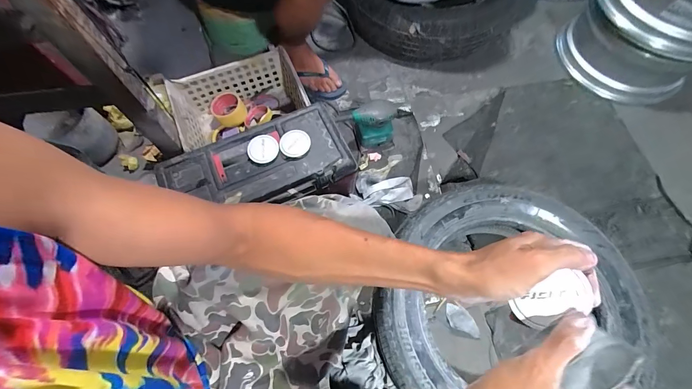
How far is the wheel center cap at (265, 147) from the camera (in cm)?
68.4
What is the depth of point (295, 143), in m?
0.679
